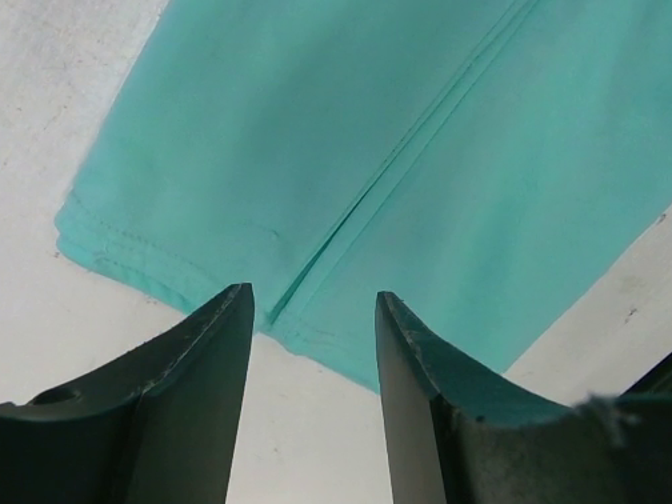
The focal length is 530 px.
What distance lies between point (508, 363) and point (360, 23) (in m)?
0.179

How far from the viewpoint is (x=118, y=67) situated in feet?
0.666

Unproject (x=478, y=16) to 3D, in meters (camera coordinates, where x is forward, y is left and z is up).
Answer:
(0.200, -0.055, 0.091)

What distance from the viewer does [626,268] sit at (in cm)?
24.9

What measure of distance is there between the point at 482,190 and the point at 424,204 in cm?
2.6

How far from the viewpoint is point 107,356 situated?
260 mm

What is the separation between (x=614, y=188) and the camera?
231 mm

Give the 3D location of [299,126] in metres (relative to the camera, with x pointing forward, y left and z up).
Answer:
(0.215, 0.015, 0.052)

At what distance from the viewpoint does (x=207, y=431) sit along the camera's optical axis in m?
0.101

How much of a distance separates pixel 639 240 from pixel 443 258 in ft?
0.300

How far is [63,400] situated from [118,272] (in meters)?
0.182

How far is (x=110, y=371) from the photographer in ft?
0.284

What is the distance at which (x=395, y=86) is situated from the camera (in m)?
0.210

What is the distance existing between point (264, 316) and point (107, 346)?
0.080 metres

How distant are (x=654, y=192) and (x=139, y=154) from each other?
0.739 feet

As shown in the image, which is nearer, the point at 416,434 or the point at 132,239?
the point at 416,434

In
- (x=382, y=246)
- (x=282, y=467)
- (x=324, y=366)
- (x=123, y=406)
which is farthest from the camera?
(x=282, y=467)

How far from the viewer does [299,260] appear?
24.1 cm

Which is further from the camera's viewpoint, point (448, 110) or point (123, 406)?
point (448, 110)

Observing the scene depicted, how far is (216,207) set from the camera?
0.750 ft

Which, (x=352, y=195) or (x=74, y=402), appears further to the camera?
(x=352, y=195)

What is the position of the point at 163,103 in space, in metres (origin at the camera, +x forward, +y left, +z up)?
(0.209, 0.070, 0.060)

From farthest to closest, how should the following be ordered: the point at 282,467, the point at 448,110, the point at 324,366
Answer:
the point at 282,467
the point at 324,366
the point at 448,110
